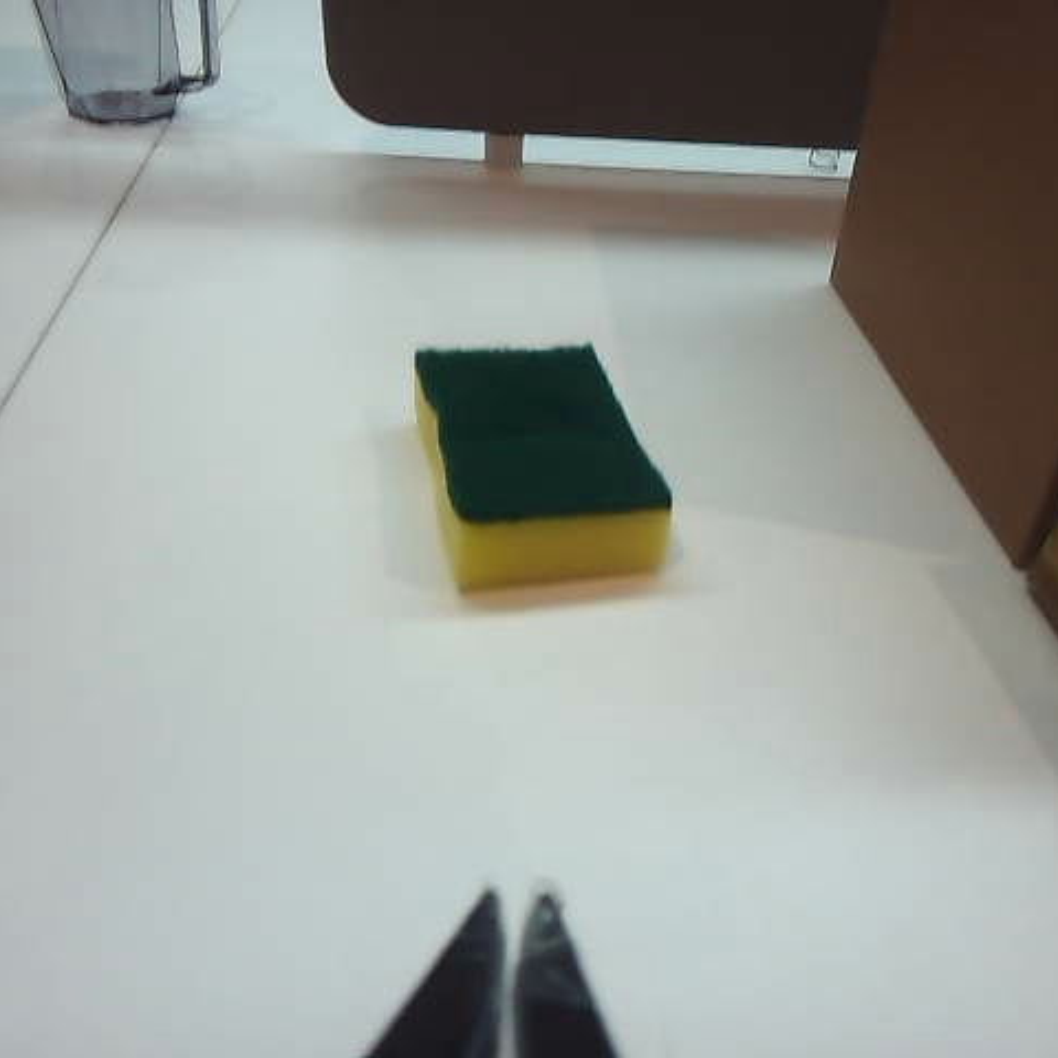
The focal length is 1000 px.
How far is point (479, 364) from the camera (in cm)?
36.8
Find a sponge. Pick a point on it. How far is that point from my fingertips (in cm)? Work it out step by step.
Where the fingertips would meet: pixel (516, 932), depth ≈ 9.5 cm
Sponge: pixel (554, 494), depth ≈ 31.1 cm
Ahead = object depth − fingertip depth = 31.1 − 9.5 = 21.6 cm
Right of the fingertips ≈ -0.9 cm
Down from the fingertips ≈ -4.9 cm
Straight-line distance = √(ahead² + right² + down²) = √(21.6² + (-0.9)² + (-4.9)²) = 22.2 cm
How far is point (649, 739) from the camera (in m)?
0.27
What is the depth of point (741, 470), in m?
0.38
